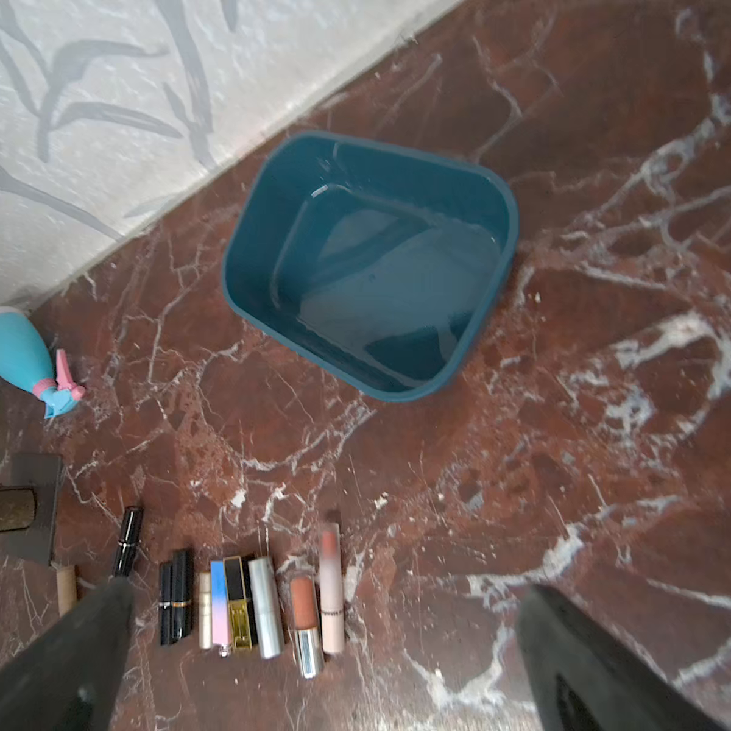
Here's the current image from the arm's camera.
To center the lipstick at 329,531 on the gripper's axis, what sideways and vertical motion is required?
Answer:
Right 0.5 cm, down 19.1 cm
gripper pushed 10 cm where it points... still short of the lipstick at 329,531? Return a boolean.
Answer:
True
